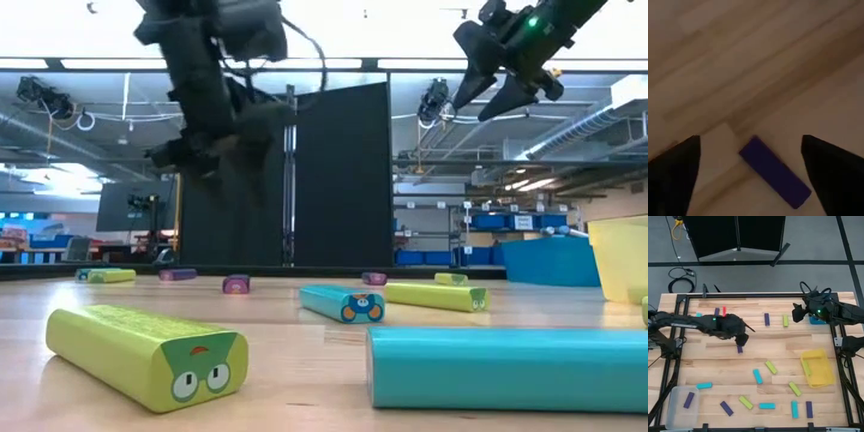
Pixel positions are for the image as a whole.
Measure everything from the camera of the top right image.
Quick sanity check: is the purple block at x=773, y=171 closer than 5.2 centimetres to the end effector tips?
No
